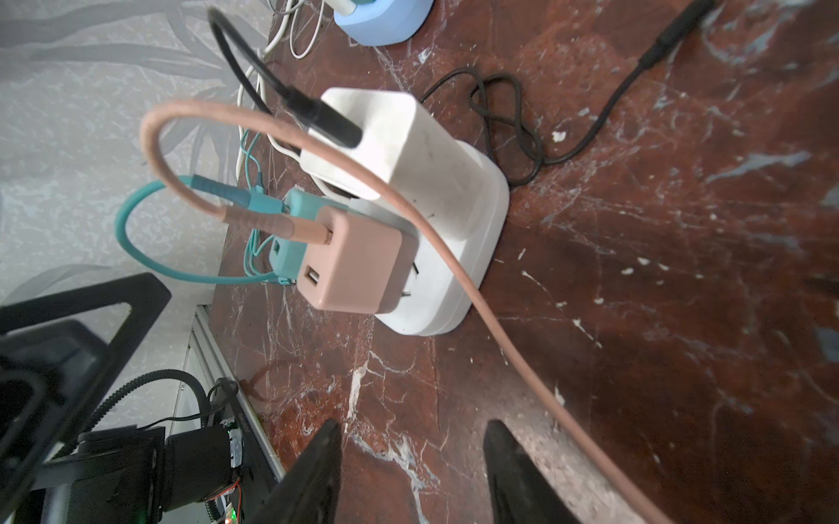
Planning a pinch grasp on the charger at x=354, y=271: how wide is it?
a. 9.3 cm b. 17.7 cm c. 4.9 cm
c
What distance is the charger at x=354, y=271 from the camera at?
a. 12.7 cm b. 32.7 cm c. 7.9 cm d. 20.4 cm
a
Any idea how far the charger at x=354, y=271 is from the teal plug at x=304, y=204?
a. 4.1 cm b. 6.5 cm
a
